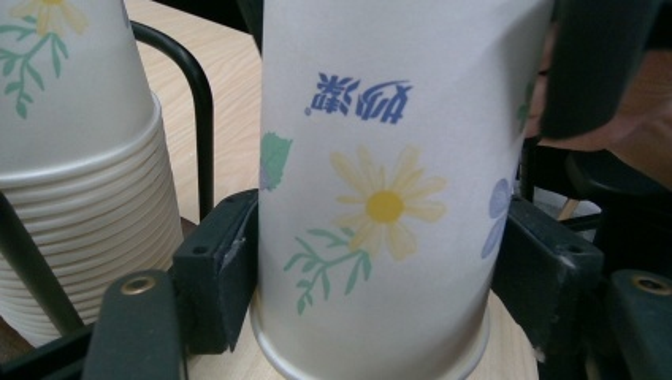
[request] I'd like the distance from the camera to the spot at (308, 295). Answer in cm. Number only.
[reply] 6.3
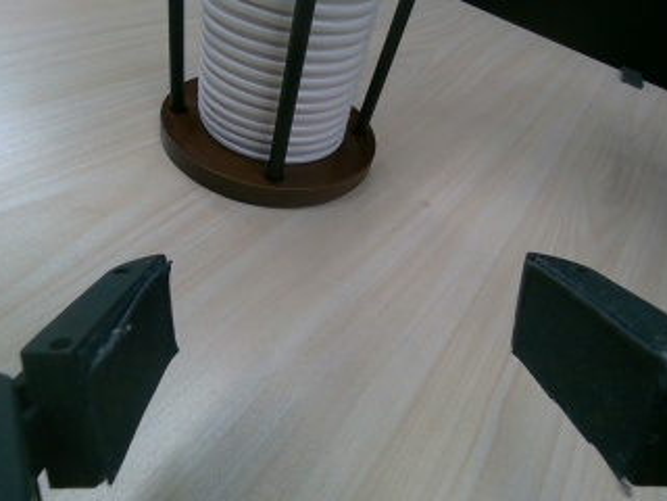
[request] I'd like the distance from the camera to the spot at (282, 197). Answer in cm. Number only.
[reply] 19.5
